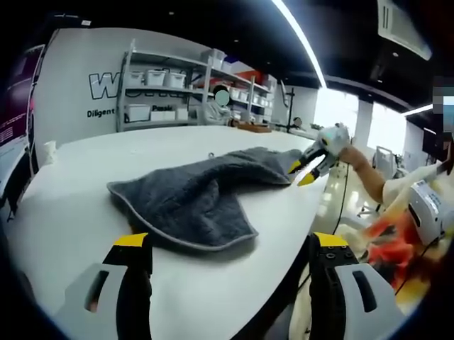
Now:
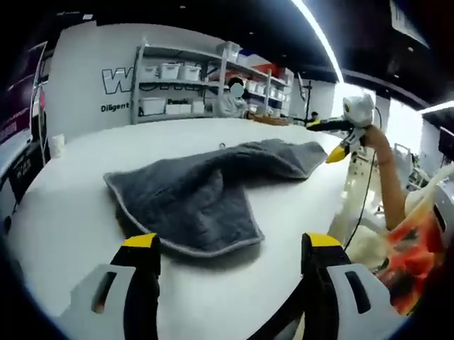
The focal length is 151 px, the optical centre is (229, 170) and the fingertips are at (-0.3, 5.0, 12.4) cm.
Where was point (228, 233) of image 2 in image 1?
[228, 231]
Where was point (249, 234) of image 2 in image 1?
[245, 231]
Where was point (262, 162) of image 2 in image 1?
[250, 172]
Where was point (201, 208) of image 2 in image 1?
[203, 212]
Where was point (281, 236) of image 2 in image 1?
[272, 233]
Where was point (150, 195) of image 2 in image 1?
[156, 203]
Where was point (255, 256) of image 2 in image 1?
[251, 249]
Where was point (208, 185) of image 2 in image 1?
[207, 192]
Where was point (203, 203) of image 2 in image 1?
[204, 208]
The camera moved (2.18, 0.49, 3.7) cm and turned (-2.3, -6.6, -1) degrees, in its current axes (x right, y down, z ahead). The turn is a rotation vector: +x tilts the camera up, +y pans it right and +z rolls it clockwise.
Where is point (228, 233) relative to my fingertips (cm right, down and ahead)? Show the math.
In image 1: (228, 231)
Lens distortion: small
With the camera's turn undone = (228, 231) rotated by (2.3, 6.6, 1) degrees = (244, 224)
Disparity in x = 244 - 228 = 16 px
Pixels from centre = 244 - 229 = 15 px
Depth = (focal length × move right - pixels from centre × move ahead) / disparity = (151 × 2.18 - 15 × 3.7) / 16 = (329.18 - 55.5) / 16 = 273.68 / 16 = 17.1 cm
Right of the camera ≈ -0.1 cm
Down from the camera ≈ 7.7 cm
From the fingertips = (right, down, depth) - fingertips = (-0.1, 7.7, 17.1) - (-0.3, 5.0, 12.4) = (0.2, 2.7, 4.7) cm
Is that point where the fingertips would close? no
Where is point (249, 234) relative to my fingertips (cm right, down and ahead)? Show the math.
In image 1: (245, 231)
Lens distortion: small
With the camera's turn undone = (245, 231) rotated by (2.3, 6.6, 1) degrees = (261, 226)
Disparity in x = 261 - 249 = 12 px
Pixels from centre = 261 - 229 = 32 px
Depth = (focal length × move right - pixels from centre × move ahead) / disparity = (151 × 2.18 - 32 × 3.7) / 12 = (329.18 - 118.4) / 12 = 210.78 / 12 = 17.6 cm
Right of the camera ≈ 2.4 cm
Down from the camera ≈ 8.0 cm
From the fingertips = (right, down, depth) - fingertips = (2.4, 8.0, 17.6) - (-0.3, 5.0, 12.4) = (2.7, 3.0, 5.2) cm
Is that point where the fingertips would close? no
